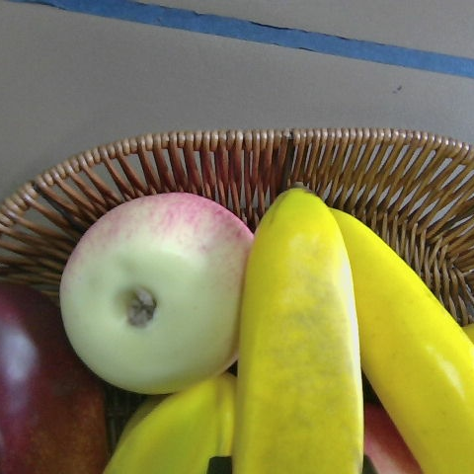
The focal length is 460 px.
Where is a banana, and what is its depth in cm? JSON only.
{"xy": [460, 424], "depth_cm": 14.3}
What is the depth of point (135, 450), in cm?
16.2
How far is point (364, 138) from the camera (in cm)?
19.7
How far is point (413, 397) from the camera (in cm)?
15.1
